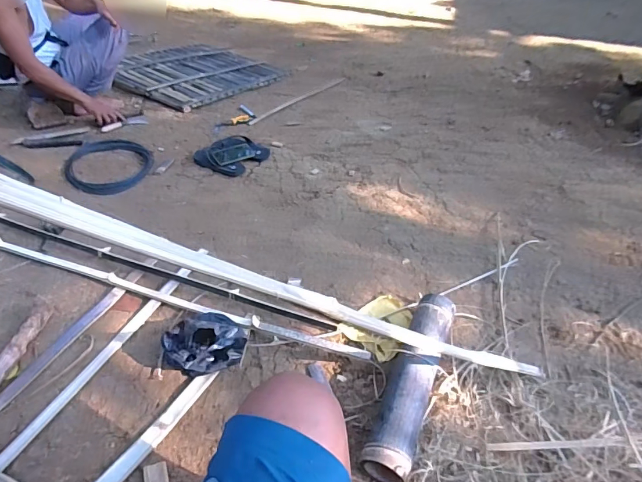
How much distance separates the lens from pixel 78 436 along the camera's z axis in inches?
33.37

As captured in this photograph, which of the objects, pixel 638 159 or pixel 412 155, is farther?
pixel 638 159

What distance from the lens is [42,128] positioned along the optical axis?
1.771m

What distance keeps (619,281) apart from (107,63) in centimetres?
219.4

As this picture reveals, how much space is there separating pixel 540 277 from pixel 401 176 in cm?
67.5

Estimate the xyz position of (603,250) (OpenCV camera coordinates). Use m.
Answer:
(0.965, 0.036, 1.502)

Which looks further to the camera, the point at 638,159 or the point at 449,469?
the point at 638,159

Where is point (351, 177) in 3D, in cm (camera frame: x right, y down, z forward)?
(12.1, -26.0, 173.2)

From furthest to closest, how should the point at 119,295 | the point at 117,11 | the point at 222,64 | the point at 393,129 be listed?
the point at 222,64
the point at 393,129
the point at 117,11
the point at 119,295

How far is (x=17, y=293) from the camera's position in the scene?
1092 mm

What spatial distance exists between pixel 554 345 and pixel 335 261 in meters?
0.638

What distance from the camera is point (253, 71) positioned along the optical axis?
2.591 metres

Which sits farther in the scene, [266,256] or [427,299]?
[266,256]

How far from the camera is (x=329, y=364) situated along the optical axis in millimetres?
1029

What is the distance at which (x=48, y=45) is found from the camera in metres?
1.692

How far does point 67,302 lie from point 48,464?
446 millimetres

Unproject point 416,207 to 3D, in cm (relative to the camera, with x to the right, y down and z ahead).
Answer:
(35.4, -12.3, 159.1)

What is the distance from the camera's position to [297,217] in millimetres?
1477

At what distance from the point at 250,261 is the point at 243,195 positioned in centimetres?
33.3

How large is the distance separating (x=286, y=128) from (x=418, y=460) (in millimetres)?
1588

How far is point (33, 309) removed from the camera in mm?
1023

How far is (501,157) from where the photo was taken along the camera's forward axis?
6.497 ft

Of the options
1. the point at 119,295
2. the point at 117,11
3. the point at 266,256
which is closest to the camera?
the point at 119,295
